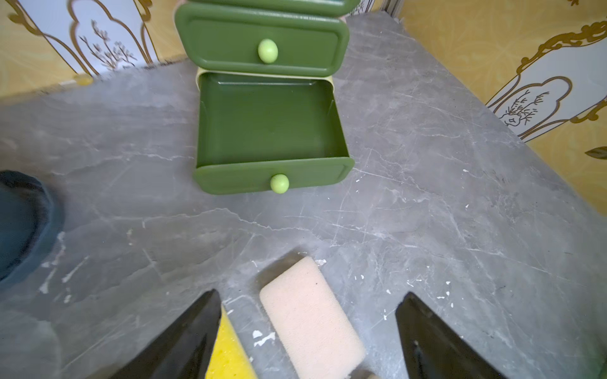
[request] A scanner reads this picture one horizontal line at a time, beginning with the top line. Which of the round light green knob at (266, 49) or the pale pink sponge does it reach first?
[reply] the round light green knob
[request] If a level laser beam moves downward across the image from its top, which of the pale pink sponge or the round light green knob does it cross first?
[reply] the round light green knob
